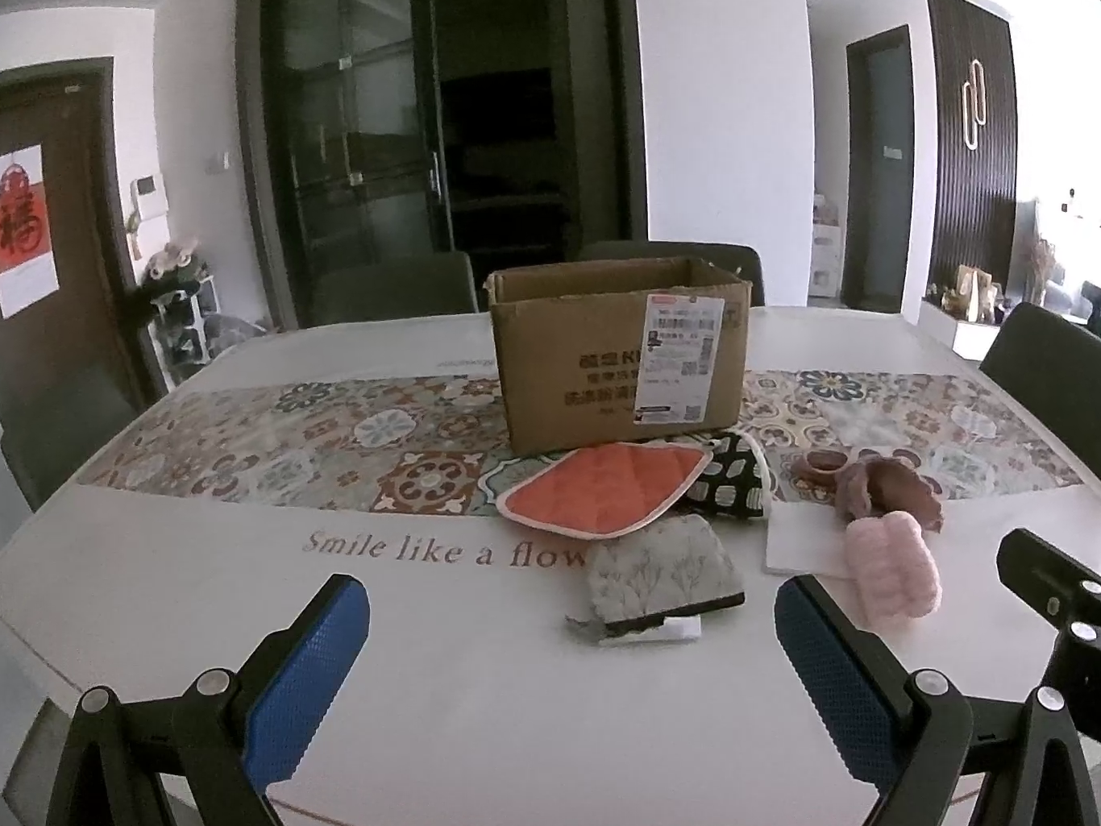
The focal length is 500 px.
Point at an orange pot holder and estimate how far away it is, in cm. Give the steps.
Pixel: (611, 488)
Opposite edges: (500, 510), (699, 475)
Apparent span = √((699 − 500)² + (510 − 475)²) = 202 px
Actual span ≈ 16.1 cm
Distance = focal length × actual span ÷ apparent span = 500 × 16.1 ÷ 202 = 39.9 cm
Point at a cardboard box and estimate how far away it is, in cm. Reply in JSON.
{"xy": [598, 361], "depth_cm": 43.4}
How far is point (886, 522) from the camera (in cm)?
29.8
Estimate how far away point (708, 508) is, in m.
0.375
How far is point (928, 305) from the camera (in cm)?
216.7
